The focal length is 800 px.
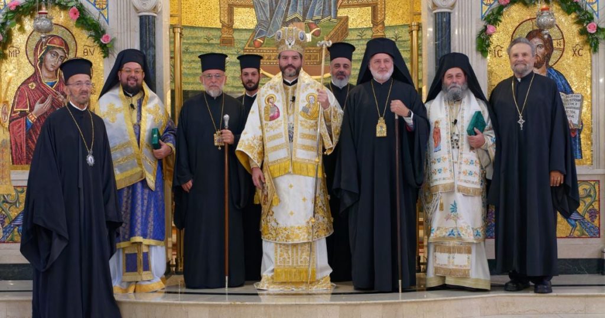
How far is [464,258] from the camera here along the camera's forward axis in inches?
284

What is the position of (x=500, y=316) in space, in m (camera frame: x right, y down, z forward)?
(1.72, 1.37, 6.96)

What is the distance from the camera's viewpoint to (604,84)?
8445 millimetres

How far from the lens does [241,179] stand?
7648 millimetres

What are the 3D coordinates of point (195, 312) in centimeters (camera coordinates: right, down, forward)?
(-89, 128, 667)

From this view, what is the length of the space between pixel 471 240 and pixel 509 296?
58cm

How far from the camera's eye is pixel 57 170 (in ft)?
21.5

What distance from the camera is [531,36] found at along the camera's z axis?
27.7ft

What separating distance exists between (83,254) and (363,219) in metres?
2.46

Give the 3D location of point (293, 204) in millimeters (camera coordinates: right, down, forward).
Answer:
(-84, 414, 7336)

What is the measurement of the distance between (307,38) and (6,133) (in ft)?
11.3

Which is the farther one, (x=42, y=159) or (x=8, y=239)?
(x=8, y=239)

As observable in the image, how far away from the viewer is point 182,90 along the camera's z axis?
909 centimetres

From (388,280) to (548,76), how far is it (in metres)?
2.96

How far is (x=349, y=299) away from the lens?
6.75 meters

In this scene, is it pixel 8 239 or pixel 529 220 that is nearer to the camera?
pixel 529 220

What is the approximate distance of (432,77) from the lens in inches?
334

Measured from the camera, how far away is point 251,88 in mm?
8328

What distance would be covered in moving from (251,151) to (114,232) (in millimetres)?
1433

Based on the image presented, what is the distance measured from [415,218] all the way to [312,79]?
1613 mm
